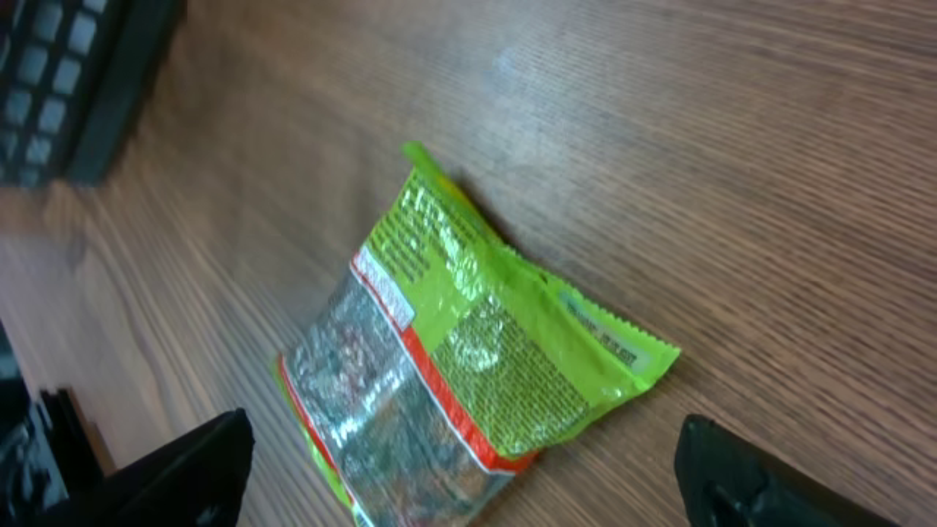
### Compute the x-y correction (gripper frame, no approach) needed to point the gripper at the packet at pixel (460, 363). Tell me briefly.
It's 0.2 cm left and 4.7 cm down.

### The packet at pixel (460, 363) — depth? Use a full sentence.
In camera coordinates, the packet at pixel (460, 363) has a depth of 19.4 cm.

